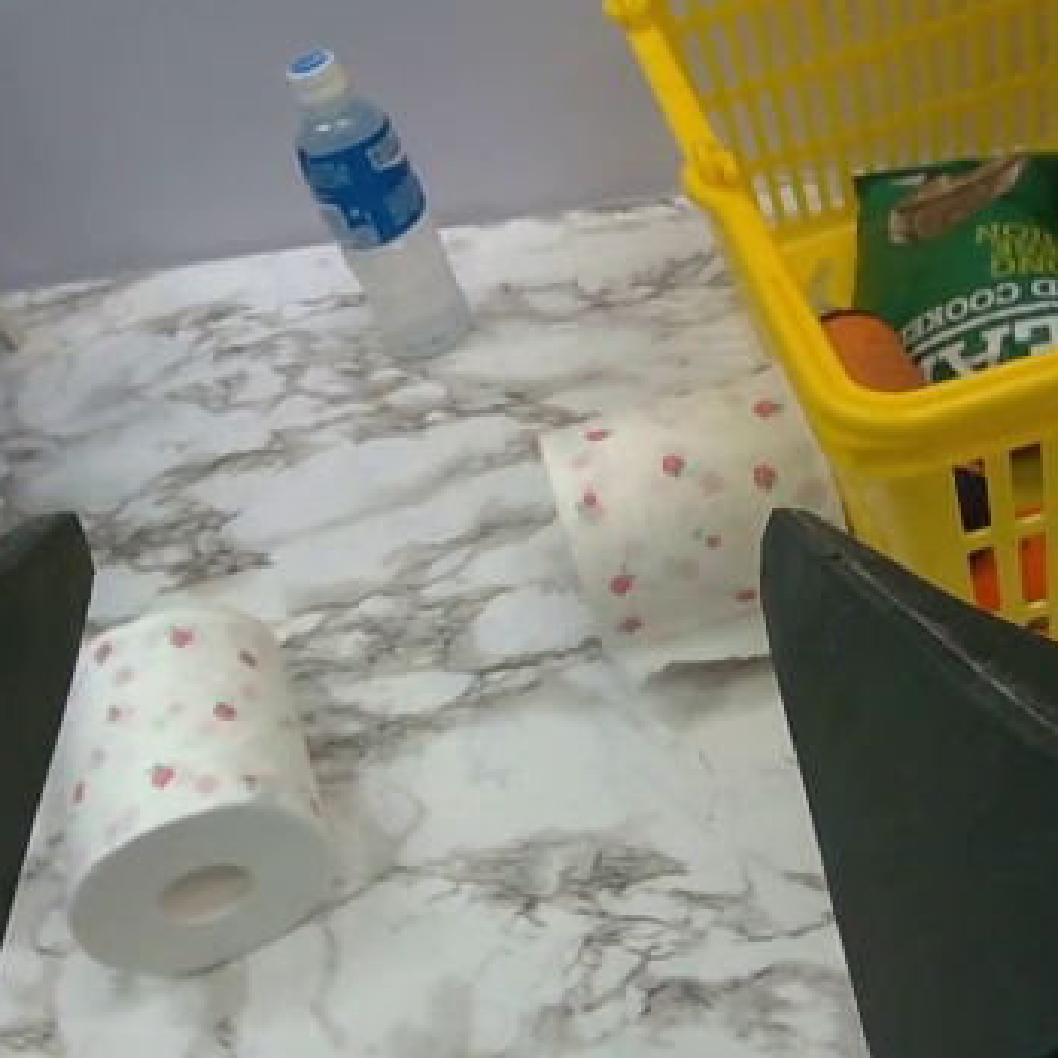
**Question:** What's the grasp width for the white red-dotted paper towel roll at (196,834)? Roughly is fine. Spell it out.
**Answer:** ten centimetres

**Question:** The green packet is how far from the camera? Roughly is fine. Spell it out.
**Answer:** fifty-eight centimetres

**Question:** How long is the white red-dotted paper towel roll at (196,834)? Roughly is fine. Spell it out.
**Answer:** fifteen centimetres

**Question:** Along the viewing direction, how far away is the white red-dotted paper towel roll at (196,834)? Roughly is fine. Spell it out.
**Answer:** forty-seven centimetres

